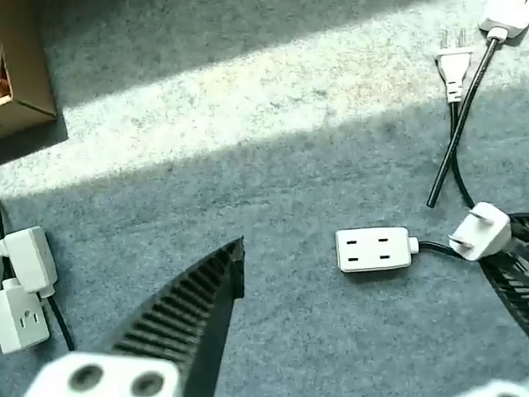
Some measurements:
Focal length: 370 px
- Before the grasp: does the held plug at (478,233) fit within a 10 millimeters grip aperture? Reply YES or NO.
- NO
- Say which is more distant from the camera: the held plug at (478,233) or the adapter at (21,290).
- the adapter
